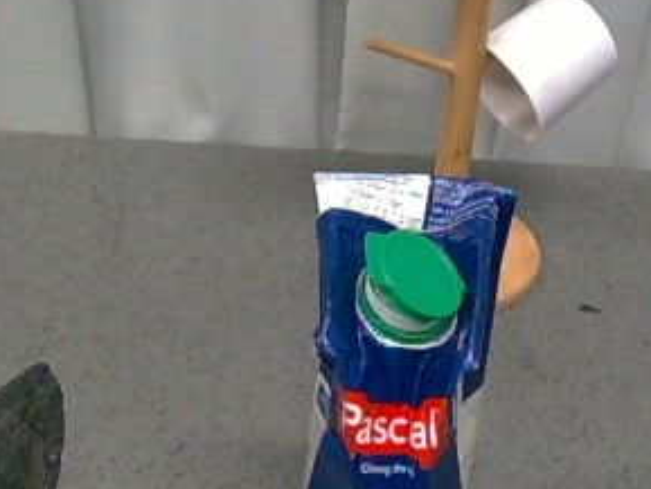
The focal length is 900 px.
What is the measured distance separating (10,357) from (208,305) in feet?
0.39

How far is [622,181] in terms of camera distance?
2.296ft

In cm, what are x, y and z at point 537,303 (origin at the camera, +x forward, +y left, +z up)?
(57.0, -13.5, -3.7)

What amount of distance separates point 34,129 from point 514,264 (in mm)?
398

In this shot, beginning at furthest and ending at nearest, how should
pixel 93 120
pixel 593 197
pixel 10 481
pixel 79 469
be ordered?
pixel 93 120
pixel 593 197
pixel 79 469
pixel 10 481

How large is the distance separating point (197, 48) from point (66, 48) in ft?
0.33

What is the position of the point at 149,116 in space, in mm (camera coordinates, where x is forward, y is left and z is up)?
(720, 140, 102)

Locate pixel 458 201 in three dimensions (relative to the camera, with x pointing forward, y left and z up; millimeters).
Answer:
(287, -43, 14)

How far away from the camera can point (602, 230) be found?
25.21 inches

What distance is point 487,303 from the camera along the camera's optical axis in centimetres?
27.1

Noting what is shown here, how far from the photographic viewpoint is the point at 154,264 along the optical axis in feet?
1.92

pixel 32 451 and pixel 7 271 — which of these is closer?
pixel 32 451

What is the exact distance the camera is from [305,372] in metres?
0.51

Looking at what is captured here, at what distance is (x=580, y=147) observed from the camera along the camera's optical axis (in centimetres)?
71.3

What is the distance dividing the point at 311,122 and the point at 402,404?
1.538ft

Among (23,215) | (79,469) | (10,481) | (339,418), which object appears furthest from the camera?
(23,215)

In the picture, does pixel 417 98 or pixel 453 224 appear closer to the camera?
pixel 453 224

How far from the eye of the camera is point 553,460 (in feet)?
1.51

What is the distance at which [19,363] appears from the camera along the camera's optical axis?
50.3 centimetres

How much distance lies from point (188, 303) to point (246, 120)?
205mm

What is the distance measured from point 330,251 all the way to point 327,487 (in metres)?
0.07

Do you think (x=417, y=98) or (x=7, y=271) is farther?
(x=417, y=98)

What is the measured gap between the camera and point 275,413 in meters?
0.48
